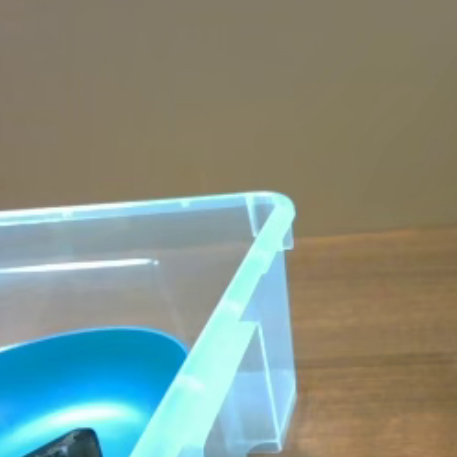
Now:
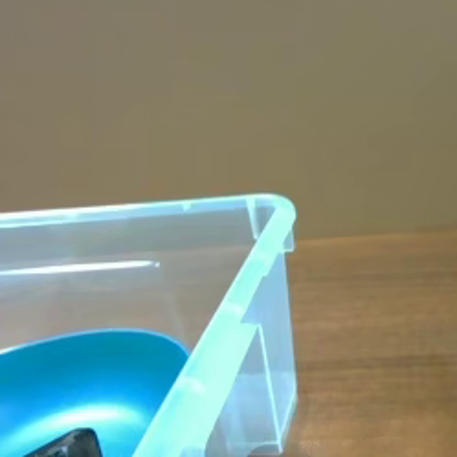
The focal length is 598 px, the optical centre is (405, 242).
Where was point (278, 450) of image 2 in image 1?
[277, 448]
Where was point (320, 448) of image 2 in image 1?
[319, 446]
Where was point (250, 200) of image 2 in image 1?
[249, 198]
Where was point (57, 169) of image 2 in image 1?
[56, 168]
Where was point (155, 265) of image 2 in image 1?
[153, 263]
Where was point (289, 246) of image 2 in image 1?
[288, 244]
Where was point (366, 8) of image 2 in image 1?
[365, 5]
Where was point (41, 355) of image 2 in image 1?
[39, 353]
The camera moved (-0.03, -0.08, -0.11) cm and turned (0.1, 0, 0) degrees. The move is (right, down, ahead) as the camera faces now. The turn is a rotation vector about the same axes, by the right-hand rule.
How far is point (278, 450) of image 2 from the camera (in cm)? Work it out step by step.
In image 1: (277, 448)
Lens distortion: small
Corrected for the turn = (277, 448) rotated by (-0.1, 0, 0) degrees = (277, 449)
Disparity in x = 277 - 278 = -1 px, too small to triangulate
Depth: about 33.8 cm
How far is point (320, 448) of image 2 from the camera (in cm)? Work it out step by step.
In image 1: (319, 446)
Lens distortion: small
Corrected for the turn = (319, 446) rotated by (-0.1, 0, 0) degrees = (319, 447)
Disparity in x = 319 - 320 = -1 px, too small to triangulate
Depth: about 34.1 cm
